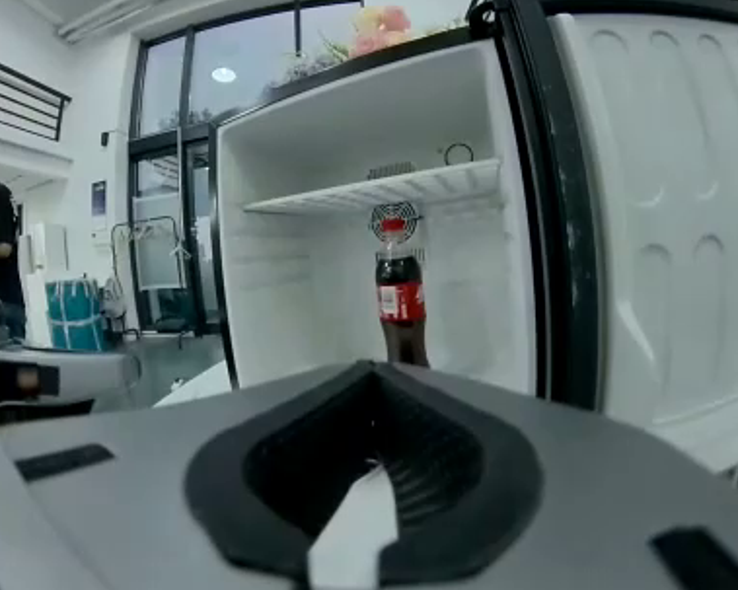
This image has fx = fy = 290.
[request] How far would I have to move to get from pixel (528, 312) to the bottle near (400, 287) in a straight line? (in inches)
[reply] 6.4 in
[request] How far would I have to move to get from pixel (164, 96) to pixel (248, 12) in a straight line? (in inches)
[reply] 68.4 in
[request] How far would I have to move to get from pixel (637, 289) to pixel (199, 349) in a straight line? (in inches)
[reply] 151.2 in
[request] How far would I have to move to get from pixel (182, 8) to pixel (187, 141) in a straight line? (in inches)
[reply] 81.9 in
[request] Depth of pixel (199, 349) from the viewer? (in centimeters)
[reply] 327.9 cm
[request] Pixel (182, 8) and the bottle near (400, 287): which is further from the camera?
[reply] Pixel (182, 8)
